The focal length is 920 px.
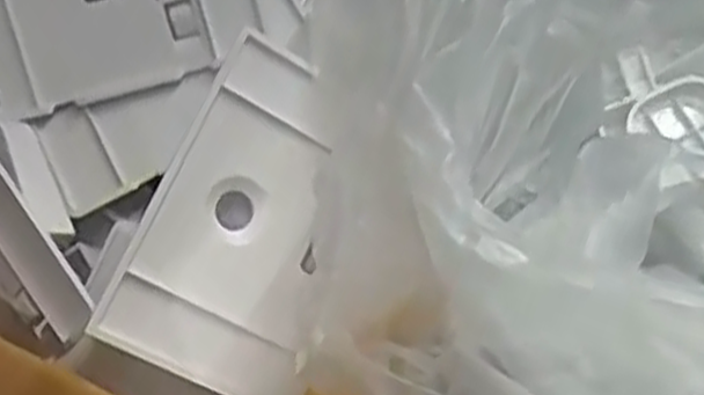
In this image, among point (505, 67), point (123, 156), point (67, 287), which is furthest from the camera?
point (123, 156)

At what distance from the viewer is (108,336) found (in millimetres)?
403

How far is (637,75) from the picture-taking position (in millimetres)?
443

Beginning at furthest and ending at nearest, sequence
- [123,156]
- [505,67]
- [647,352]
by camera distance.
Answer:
[123,156]
[505,67]
[647,352]

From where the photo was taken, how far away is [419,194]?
12.00 inches

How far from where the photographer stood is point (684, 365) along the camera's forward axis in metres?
0.280

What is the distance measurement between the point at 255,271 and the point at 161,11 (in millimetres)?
155

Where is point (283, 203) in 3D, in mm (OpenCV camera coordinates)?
(-34, 3, 451)

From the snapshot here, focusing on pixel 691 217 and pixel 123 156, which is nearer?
pixel 691 217

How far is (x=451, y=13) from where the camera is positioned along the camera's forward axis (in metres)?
0.347

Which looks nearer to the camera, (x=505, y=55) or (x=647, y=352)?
(x=647, y=352)

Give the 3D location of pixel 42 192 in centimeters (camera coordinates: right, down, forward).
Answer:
(-15.2, -0.2, 45.6)

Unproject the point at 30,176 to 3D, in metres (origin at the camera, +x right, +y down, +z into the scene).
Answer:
(-0.158, -0.010, 0.457)

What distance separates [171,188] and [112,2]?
0.120 meters

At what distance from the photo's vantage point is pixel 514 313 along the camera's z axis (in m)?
0.302

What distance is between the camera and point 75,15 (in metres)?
0.485

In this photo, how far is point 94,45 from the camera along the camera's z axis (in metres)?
0.490

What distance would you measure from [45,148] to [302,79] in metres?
0.142

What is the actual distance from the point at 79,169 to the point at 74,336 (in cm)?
9.9

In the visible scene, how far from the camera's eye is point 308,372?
32.1 centimetres

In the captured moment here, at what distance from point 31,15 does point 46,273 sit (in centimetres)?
14.4

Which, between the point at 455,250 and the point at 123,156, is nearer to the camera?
the point at 455,250

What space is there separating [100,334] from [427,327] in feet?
0.499
